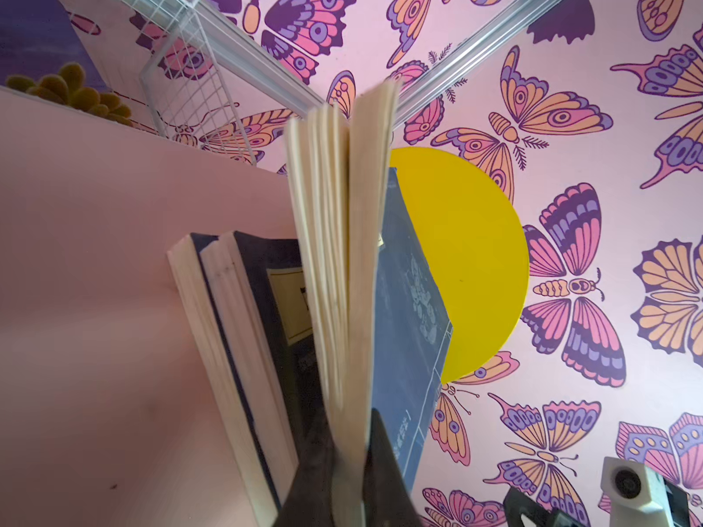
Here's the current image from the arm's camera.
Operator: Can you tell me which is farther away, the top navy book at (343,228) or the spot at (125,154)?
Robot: The spot at (125,154).
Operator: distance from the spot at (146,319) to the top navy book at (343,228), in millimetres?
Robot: 77 millimetres.
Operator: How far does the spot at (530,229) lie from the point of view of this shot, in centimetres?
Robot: 52.2 centimetres.
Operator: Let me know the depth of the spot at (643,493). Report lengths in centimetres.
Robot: 22.9 centimetres.
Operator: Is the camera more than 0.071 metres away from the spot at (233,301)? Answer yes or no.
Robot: Yes.
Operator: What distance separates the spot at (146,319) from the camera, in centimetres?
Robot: 10.1 centimetres.
